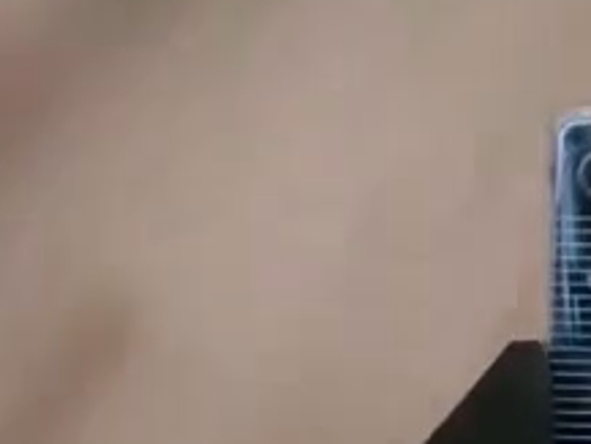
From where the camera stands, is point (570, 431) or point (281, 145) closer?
point (570, 431)

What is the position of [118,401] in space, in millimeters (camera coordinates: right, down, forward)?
(-37, 40, 210)

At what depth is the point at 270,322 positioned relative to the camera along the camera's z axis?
214mm

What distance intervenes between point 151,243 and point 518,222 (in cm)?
8.9

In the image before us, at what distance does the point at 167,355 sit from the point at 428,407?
0.06 m

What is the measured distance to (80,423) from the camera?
0.21 metres

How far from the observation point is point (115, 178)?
0.745 ft

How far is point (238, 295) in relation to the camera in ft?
0.71

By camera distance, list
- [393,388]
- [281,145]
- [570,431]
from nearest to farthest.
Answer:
[570,431]
[393,388]
[281,145]

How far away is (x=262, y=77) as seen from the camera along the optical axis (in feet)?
0.77

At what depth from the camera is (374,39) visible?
0.24 metres

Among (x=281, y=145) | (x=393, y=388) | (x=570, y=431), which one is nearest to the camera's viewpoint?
(x=570, y=431)

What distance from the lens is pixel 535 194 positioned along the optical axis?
0.22m

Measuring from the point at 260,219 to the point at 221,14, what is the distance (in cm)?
5.7

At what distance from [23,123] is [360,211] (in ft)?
0.27

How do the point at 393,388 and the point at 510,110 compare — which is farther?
the point at 510,110

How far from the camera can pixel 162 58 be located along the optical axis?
0.24 meters

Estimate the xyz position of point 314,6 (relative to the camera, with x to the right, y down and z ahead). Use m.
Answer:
(0.006, -0.057, 0.241)

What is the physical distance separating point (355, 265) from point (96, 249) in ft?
0.19

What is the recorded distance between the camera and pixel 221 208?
0.22 meters

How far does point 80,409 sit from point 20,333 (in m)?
0.02

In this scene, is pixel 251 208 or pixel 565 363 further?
pixel 251 208

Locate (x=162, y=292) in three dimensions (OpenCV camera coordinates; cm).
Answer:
(-2.9, 1.6, 21.8)
